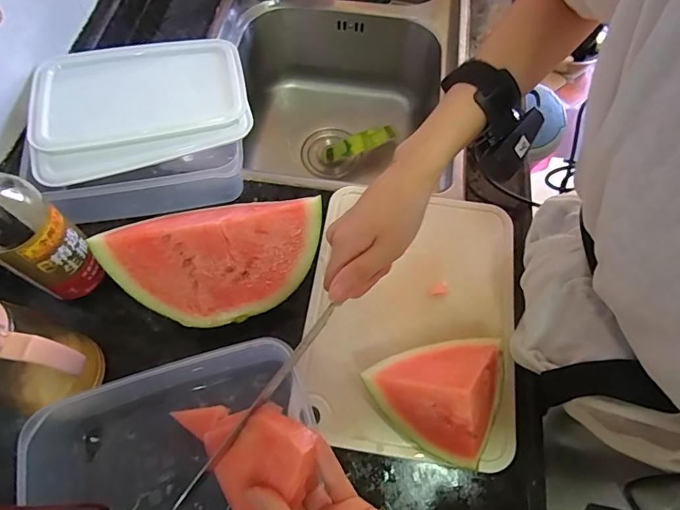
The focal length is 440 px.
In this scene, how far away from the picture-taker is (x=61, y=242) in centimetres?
40.5

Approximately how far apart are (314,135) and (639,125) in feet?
2.051

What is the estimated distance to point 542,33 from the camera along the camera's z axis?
35.6cm

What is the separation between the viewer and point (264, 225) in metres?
0.421

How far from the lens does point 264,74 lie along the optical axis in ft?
2.665

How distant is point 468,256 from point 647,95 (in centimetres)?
28.0

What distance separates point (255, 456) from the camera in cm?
28.9

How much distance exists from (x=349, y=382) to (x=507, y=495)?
173 millimetres

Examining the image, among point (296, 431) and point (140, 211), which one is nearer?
point (296, 431)

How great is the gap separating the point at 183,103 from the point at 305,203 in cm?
20.1

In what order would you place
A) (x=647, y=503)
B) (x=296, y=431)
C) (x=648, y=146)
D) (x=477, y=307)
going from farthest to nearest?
1. (x=477, y=307)
2. (x=647, y=503)
3. (x=296, y=431)
4. (x=648, y=146)

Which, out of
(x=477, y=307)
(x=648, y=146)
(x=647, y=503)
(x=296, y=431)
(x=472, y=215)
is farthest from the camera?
(x=472, y=215)

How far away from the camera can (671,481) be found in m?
0.334

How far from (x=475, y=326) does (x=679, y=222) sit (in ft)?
0.853

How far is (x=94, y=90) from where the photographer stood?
20.12 inches

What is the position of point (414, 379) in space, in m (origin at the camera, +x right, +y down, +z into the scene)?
(0.064, 0.108, 0.382)

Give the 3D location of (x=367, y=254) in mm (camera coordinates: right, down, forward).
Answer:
(21, -1, 335)

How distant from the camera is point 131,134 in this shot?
474mm

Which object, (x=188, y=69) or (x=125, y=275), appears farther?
(x=188, y=69)

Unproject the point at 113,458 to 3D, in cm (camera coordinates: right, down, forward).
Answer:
(-21.4, 19.2, 41.6)

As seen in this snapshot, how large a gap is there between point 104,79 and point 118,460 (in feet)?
1.377

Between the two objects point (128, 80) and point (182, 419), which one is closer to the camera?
point (182, 419)

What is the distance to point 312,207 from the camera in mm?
422
